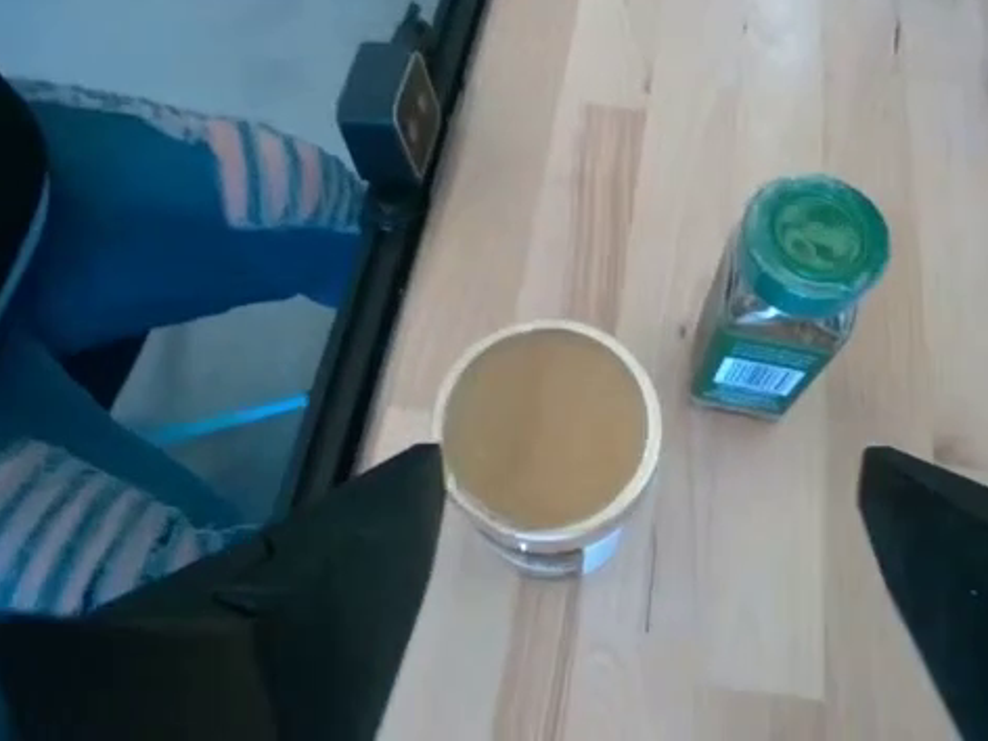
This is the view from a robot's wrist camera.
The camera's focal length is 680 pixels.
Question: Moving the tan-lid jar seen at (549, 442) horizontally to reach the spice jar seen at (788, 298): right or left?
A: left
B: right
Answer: B: right

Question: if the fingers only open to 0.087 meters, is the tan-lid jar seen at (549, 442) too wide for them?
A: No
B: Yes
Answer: A: No

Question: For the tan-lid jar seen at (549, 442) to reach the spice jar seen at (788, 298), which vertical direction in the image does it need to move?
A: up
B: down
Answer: A: up

